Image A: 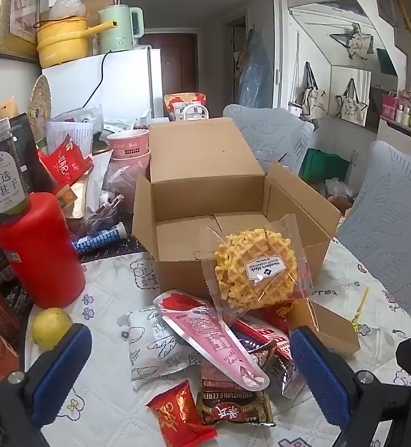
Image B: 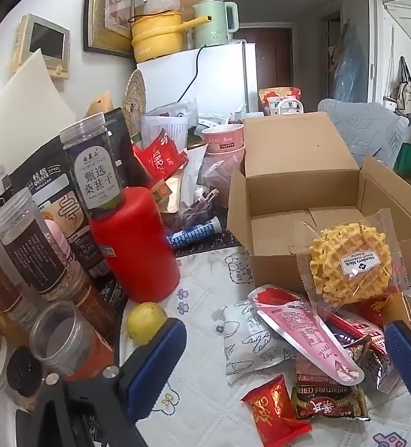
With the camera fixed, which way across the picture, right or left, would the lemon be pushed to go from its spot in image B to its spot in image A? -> left
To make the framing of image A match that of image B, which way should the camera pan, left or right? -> left
